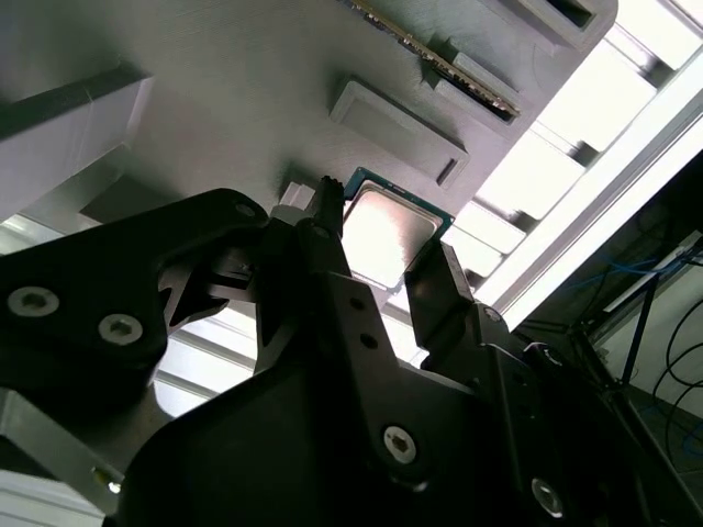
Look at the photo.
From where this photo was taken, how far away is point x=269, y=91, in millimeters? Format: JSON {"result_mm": 175}
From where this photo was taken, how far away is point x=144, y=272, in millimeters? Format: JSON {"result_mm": 82}
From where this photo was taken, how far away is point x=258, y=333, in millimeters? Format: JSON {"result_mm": 113}
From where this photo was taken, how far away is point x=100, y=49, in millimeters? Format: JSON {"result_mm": 168}
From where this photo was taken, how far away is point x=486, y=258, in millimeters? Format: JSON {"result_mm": 226}
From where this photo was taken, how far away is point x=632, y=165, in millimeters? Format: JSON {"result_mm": 198}
